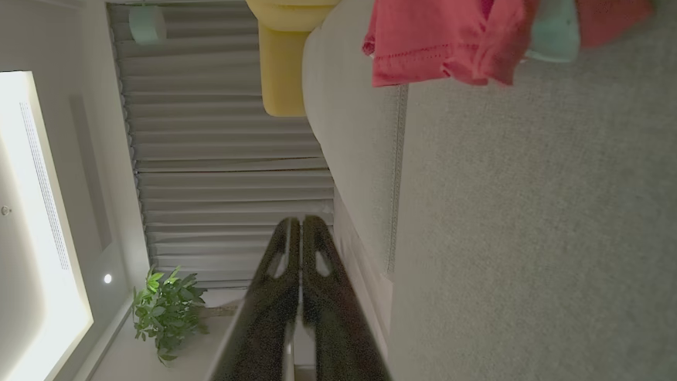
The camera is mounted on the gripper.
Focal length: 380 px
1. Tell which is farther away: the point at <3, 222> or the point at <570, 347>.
point at <3, 222>
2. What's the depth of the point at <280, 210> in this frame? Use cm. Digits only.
390
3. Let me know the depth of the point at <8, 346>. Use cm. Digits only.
236
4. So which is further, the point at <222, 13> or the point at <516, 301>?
point at <222, 13>
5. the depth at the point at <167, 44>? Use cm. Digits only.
335
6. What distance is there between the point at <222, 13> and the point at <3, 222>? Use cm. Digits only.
242
